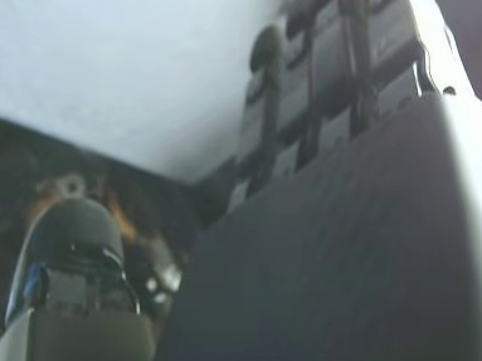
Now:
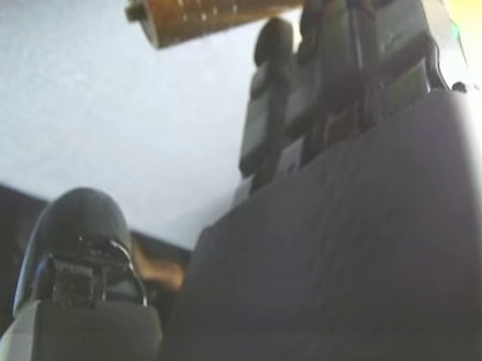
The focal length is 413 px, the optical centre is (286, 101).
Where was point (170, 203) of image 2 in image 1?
[117, 116]
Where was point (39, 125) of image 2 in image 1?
out of view
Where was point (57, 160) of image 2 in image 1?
out of view
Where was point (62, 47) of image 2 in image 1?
out of view
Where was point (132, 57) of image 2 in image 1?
out of view
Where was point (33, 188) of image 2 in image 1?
out of view
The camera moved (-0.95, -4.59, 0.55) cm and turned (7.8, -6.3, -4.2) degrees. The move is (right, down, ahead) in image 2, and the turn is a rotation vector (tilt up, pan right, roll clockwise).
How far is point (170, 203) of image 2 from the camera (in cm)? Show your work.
Same point in image 1: (117, 116)
Lens distortion: small
Corrected for the turn = (117, 116) rotated by (-7.8, 6.3, 4.2) degrees = (164, 161)
Disparity in y = 161 - 203 = -42 px
Pixels from centre = 161 - 101 = 60 px
Depth = (focal length * move down - pixels from centre * move ahead) / disparity = (413 * (-4.59) - 60 * 0.55) / (-42) = (-1895.67 - 33) / (-42) = -1928.67 / (-42) = 45.9 cm
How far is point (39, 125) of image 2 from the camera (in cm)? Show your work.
Same point in image 1: out of view, so can't triangulate
Estimated depth: about 28.0 cm
